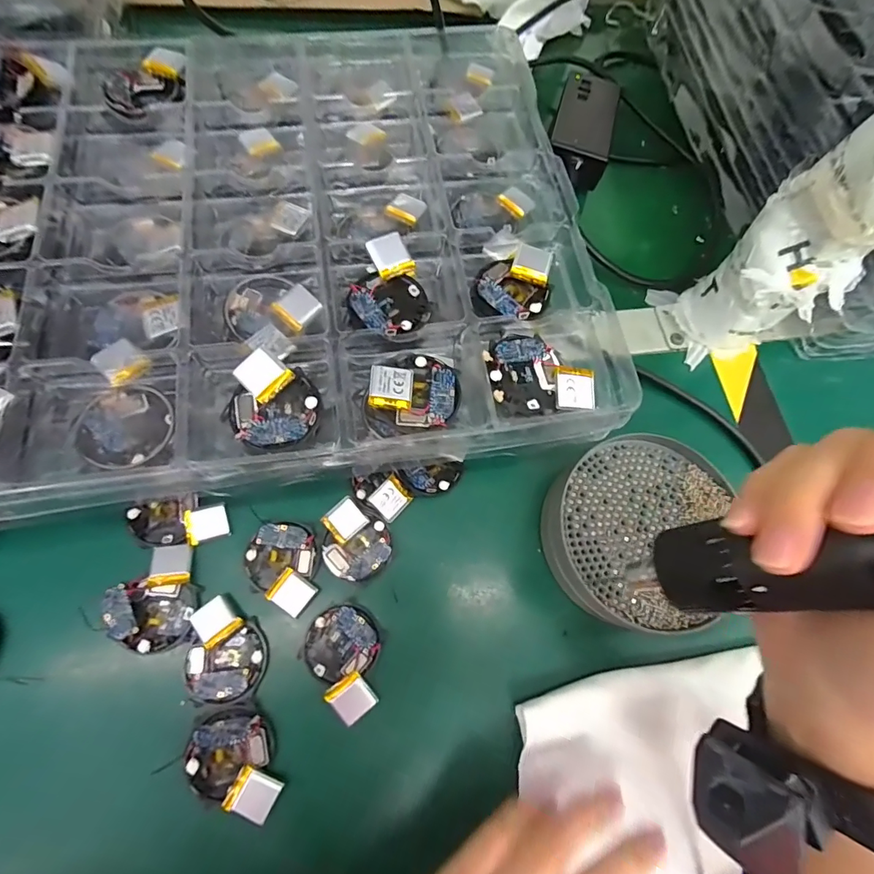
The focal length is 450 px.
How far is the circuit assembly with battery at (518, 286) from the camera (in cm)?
25.6
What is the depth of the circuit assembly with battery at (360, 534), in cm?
27.4
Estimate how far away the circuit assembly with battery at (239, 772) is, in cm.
23.2
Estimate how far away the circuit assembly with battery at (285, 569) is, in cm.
26.5
